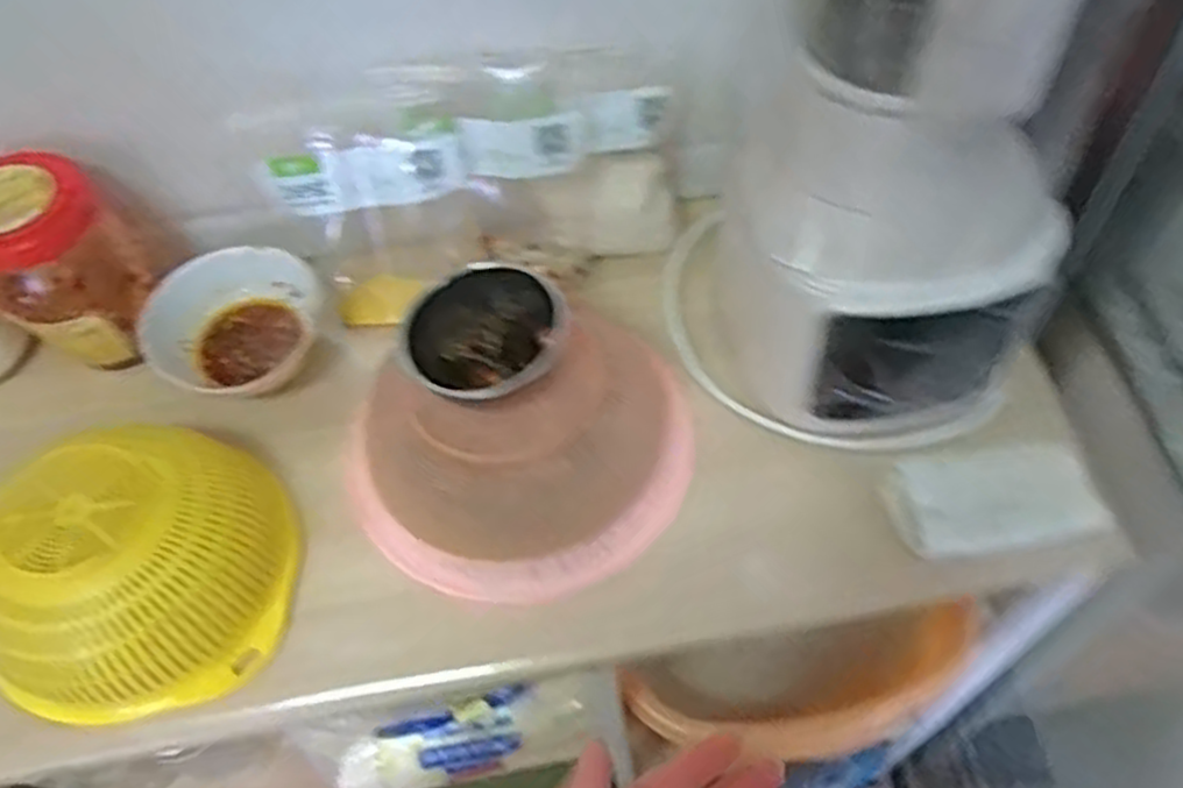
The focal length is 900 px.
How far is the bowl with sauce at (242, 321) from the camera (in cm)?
71.5
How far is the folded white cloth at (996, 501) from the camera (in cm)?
63.6
